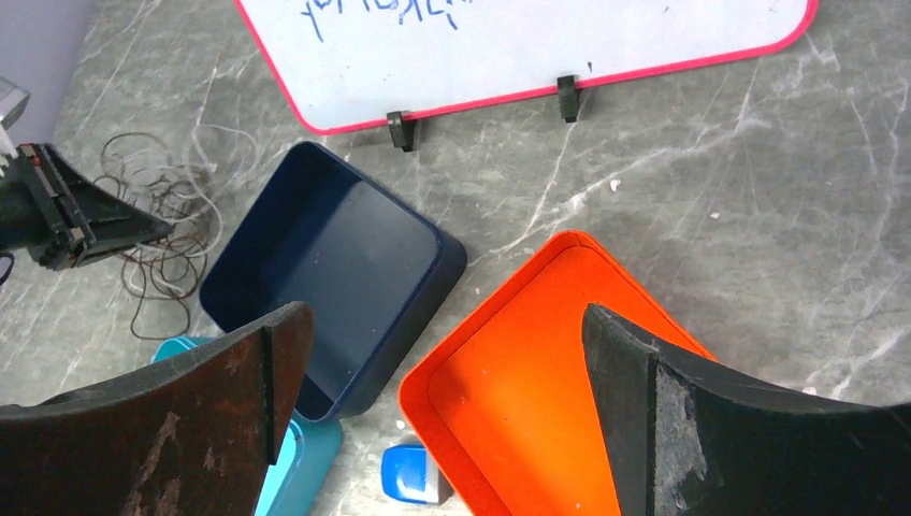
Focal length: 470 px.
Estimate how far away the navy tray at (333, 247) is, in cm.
43.7
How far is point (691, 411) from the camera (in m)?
0.078
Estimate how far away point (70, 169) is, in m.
0.410
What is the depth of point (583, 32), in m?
0.338
